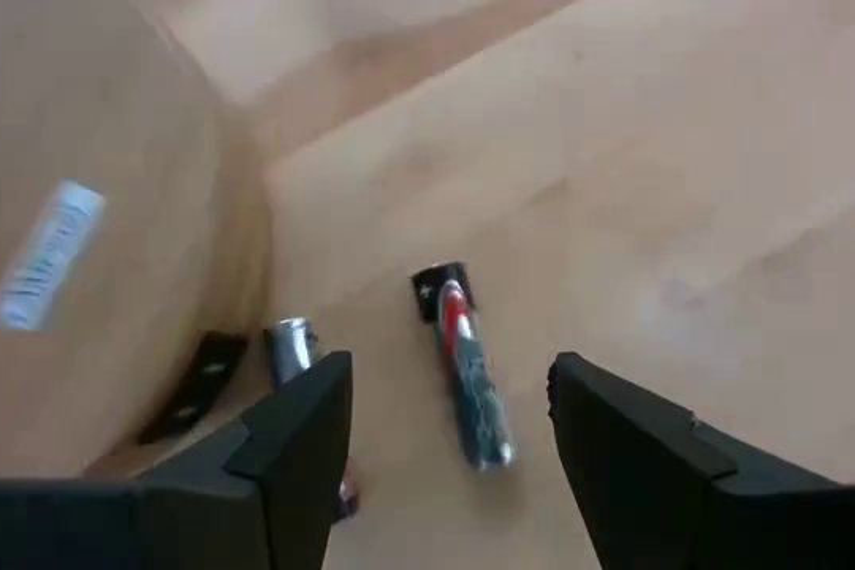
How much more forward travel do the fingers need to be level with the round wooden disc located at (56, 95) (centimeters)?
Roughly 3.8 cm ahead of the tips.
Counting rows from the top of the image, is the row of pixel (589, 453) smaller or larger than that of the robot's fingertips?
The row number is larger for pixel (589, 453).
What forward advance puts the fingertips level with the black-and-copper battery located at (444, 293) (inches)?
Close to 1.3 in.
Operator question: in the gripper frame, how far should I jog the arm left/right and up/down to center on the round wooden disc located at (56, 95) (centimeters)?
It's 9.8 cm left and 5.7 cm up in the gripper's frame.
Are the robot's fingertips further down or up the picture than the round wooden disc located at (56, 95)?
In the picture, the robot's fingertips appear further down.
